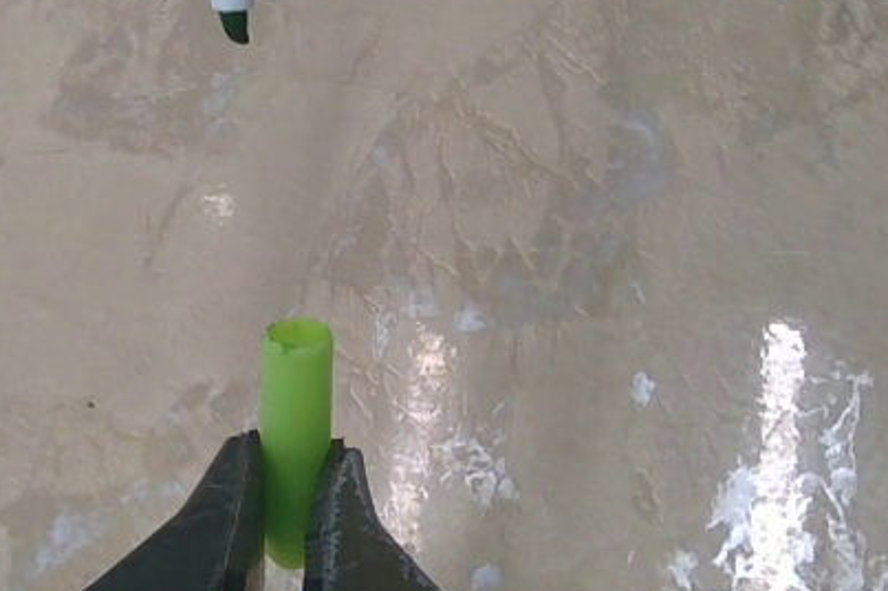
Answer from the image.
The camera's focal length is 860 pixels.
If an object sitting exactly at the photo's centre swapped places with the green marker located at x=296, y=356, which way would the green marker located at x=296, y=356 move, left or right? right
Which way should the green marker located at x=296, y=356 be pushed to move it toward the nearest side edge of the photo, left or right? left
